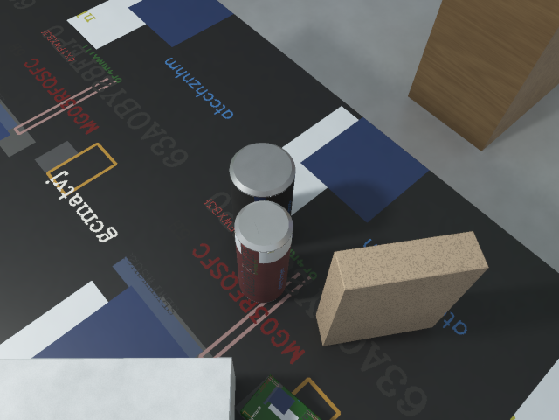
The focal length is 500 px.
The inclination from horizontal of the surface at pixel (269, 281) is 90 deg.
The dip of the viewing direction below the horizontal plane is 59 deg.
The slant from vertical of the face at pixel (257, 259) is 0 deg.
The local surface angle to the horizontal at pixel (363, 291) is 89 deg.
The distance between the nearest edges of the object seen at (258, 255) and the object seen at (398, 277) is 4.3 cm.
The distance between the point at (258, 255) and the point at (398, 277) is 12.3 cm.
